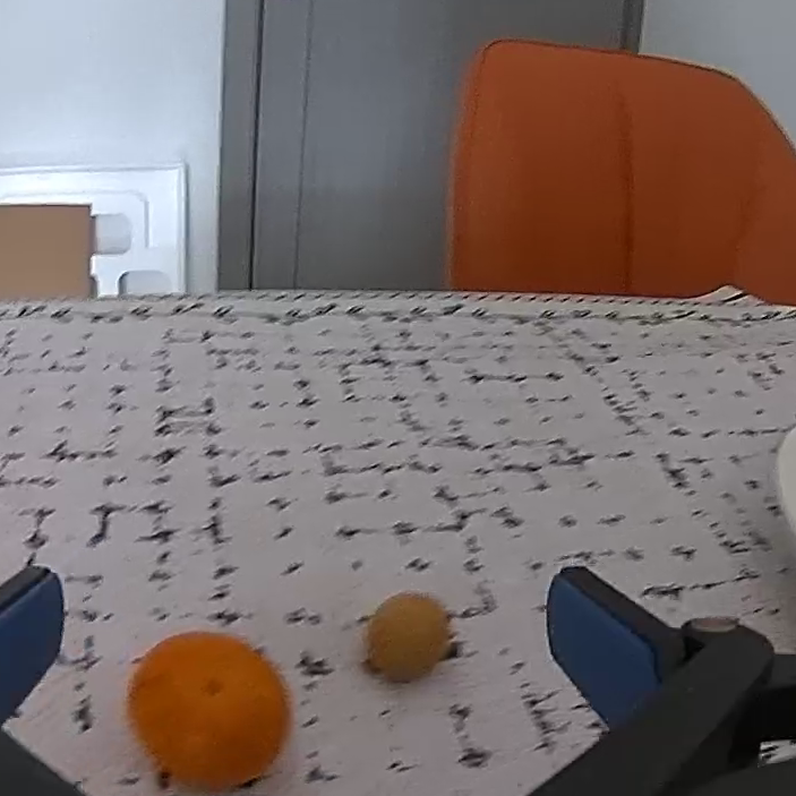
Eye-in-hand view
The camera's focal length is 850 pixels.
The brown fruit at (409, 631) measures 2.5 cm across.
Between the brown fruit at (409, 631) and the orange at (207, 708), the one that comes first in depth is the orange.
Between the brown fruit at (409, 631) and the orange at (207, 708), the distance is 7.1 cm.
